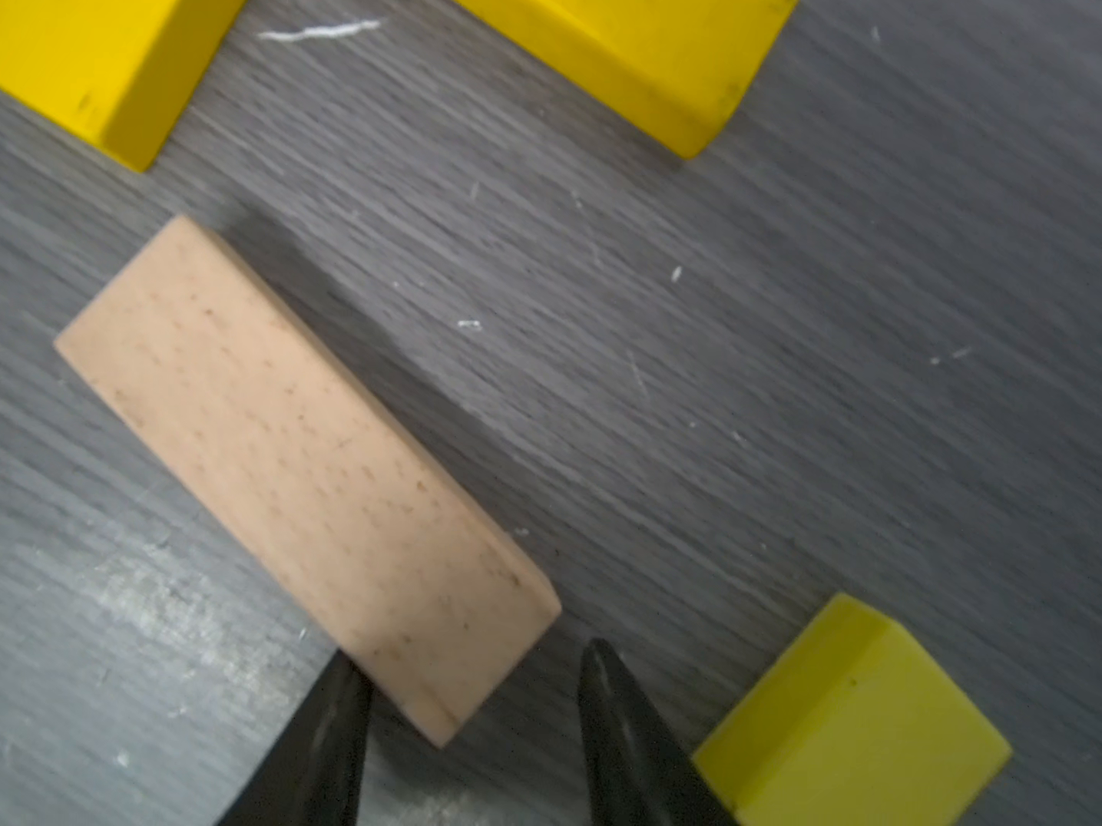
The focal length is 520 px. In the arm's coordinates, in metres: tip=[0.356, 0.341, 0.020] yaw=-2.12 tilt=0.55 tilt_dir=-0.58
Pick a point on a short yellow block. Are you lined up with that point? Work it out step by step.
Short yellow block: pixel (852, 720)
Going straight down, the gripper lands at: (491, 663)
Error right in the picture ~ 0.059 m
Error up in the picture ~ -0.003 m
Picture right, in the arm's axes = (cos(yaw), sin(yaw)) = (cos(-2.12), sin(-2.12)) = (-0.522, -0.853)
Picture up, in the arm's axes = (-sin(yaw), cos(yaw)) = (0.853, -0.522)
Move = error right * picture right + error up * picture up = 0.059 * (-0.522, -0.853) + (-0.003) * (0.853, -0.522) = (-0.033, -0.049) m
Goal = tip + move = (0.356, 0.341) + (-0.033, -0.049) = (0.323, 0.292) m
Length of the move = sqrt((-0.033)**2 + (-0.049)**2) = 0.059 m
Lined up (within 0.02 m)? 0.059 >= 0.02, so no
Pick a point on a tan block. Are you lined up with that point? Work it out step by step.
Tan block: pixel (302, 463)
Going straight down, the gripper lands at: (491, 663)
Error right in the picture ~ -0.031 m
Error up in the picture ~ 0.035 m
Picture right, in the arm's axes = (cos(yaw), sin(yaw)) = (cos(-2.12), sin(-2.12)) = (-0.522, -0.853)
Picture up, in the arm's axes = (-sin(yaw), cos(yaw)) = (0.853, -0.522)
Move = error right * picture right + error up * picture up = -0.031 * (-0.522, -0.853) + 0.035 * (0.853, -0.522) = (0.046, 0.008) m
Goal = tip + move = (0.356, 0.341) + (0.046, 0.008) = (0.402, 0.349) m
Length of the move = sqrt(0.046**2 + 0.008**2) = 0.047 m
Lined up (within 0.02 m)? 0.047 >= 0.02, so no
